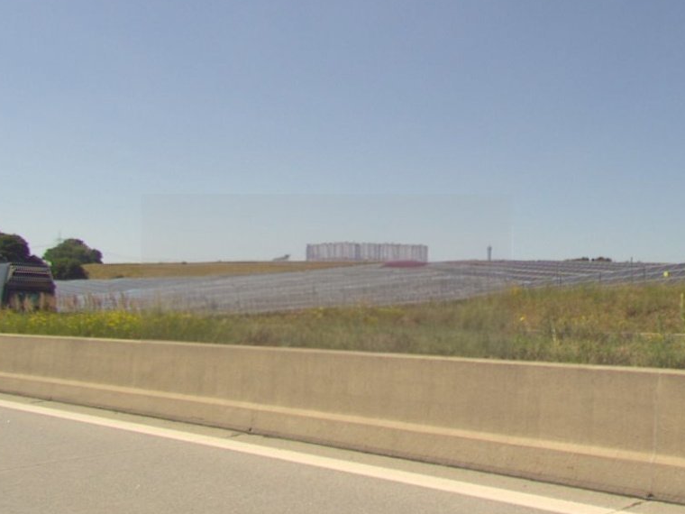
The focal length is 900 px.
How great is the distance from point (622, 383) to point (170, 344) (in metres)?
6.54

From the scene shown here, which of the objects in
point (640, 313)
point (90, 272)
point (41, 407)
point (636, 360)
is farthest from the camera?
point (640, 313)

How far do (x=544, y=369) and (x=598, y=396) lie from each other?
0.56m

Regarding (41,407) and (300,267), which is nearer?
(41,407)

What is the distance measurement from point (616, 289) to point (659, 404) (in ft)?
103

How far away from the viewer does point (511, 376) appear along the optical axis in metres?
7.27

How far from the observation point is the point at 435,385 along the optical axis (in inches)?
311

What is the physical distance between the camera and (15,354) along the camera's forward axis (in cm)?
1495

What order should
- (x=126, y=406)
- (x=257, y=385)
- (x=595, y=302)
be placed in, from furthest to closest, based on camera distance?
(x=595, y=302) → (x=126, y=406) → (x=257, y=385)

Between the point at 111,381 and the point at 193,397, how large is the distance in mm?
2062

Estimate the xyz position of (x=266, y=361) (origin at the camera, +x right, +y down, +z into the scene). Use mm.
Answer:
(-789, 1097, 9912)

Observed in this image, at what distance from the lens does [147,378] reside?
38.6 ft

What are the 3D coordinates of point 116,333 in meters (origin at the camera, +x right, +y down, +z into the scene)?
(-3.09, 1.05, 13.17)

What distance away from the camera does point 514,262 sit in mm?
24801

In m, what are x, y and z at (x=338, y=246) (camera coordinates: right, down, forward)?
(-0.05, -0.33, 30.12)

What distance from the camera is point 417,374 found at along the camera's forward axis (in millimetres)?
8160

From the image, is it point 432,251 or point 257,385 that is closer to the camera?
point 257,385

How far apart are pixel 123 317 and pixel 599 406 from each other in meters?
9.50

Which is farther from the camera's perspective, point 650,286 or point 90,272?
point 650,286

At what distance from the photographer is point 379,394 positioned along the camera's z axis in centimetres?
843

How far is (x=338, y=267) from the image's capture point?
30030mm

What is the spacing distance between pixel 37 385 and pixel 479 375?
338 inches

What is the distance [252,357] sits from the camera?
33.2 ft
